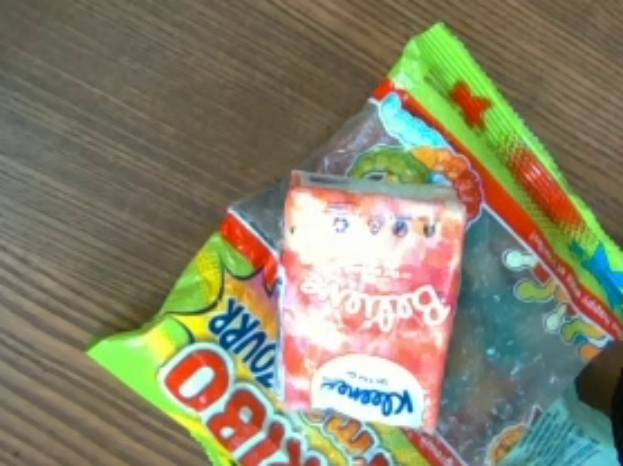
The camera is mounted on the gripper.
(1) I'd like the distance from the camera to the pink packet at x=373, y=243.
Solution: Roughly 21 cm.
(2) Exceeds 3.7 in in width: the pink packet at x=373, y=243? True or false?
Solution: false
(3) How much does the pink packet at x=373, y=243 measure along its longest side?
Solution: Roughly 7 cm at its longest.
